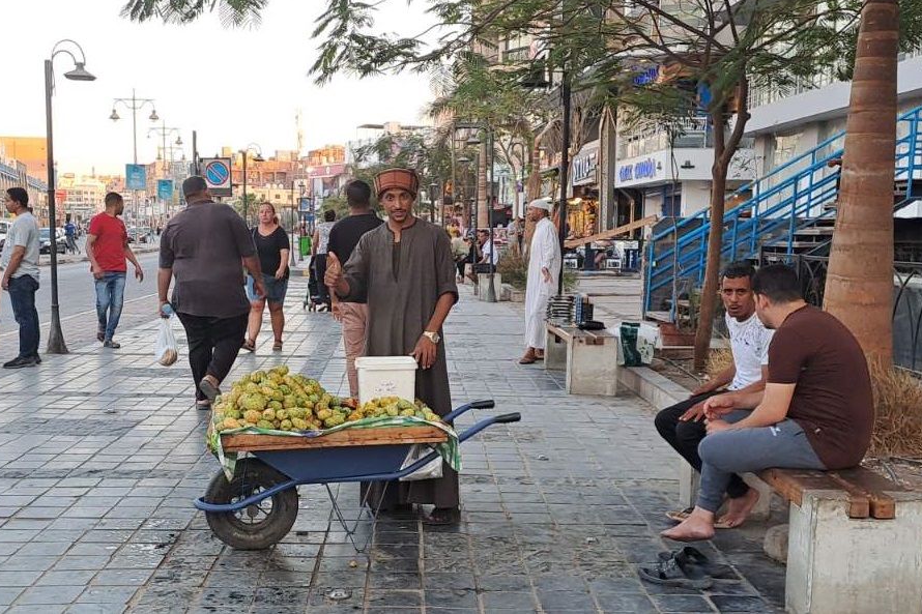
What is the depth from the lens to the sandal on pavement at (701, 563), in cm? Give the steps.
Edges: (658, 556), (739, 577)
Actual size across the line of sight: about 38.2 cm
Size in the image = sqrt((739 - 658)^2 + (577 - 556)^2) = 84 px
Focal length: about 940 px
Depth = focal length * actual size / size in the image = 940 * 38.2 / 84 = 427.5 cm
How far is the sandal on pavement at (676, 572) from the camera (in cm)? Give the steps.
Edges: (637, 571), (712, 581)
Actual size across the line of sight: about 33.6 cm
Size in the image = sqrt((712 - 637)^2 + (581 - 571)^2) = 76 px
Depth = focal length * actual size / size in the image = 940 * 33.6 / 76 = 415.6 cm
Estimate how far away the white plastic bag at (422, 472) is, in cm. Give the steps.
Edges: (403, 463), (443, 463)
Actual size across the line of sight: about 20.0 cm
Size in the image = 443 - 403 = 40 px
Depth = focal length * actual size / size in the image = 940 * 20.0 / 40 = 470.0 cm
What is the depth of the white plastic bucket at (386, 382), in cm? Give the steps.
Edges: (357, 379), (415, 379)
Actual size across the line of sight: about 29.3 cm
Size in the image = 415 - 357 = 58 px
Depth = focal length * actual size / size in the image = 940 * 29.3 / 58 = 474.9 cm
